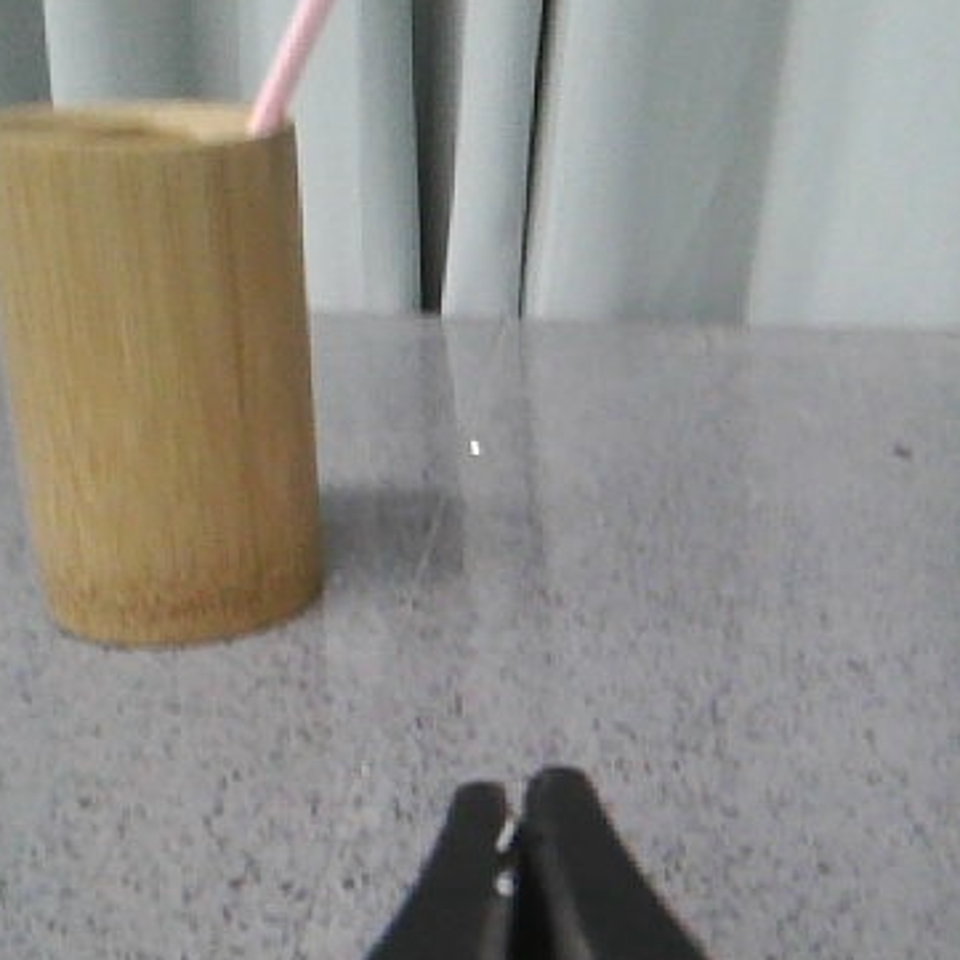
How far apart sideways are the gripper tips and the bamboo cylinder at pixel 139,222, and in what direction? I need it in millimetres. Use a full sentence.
To be in line with the bamboo cylinder at pixel 139,222, the fingertips should slide 90 mm to the left.

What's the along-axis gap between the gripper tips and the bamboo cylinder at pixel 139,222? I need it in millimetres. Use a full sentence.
Along the tool axis, the bamboo cylinder at pixel 139,222 sits beyond the tool tip by 208 mm.

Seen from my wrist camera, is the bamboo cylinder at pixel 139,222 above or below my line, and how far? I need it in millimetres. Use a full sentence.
Aligning the fingers with the bamboo cylinder at pixel 139,222, as seen in the wrist camera, takes a vertical move of 28 mm up.

